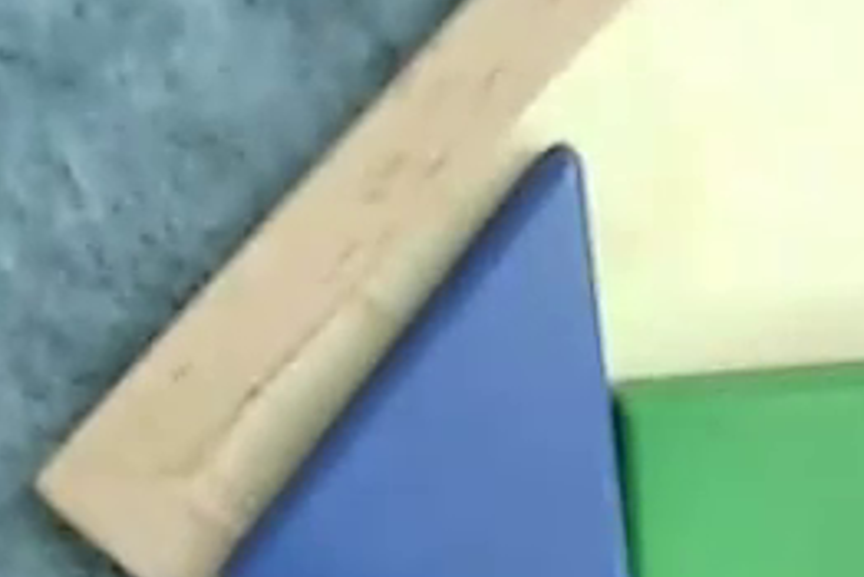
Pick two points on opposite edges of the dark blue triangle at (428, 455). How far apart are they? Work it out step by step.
Real size ≈ 2.7 cm
Edges: (297, 468), (616, 438)
Apparent size = √((616 - 297)² + (468 - 438)²) = 320 px
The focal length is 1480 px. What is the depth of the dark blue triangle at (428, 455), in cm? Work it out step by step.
Depth = focal length × real size / apparent size = 1480 × 2.7 / 320 = 12.5 cm
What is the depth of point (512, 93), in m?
0.123
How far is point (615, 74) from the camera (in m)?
0.126
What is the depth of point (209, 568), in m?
0.130
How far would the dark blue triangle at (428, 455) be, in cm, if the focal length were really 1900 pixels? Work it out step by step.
Depth = focal length × real size / apparent size = 1900 × 2.7 / 320 = 16.0 cm
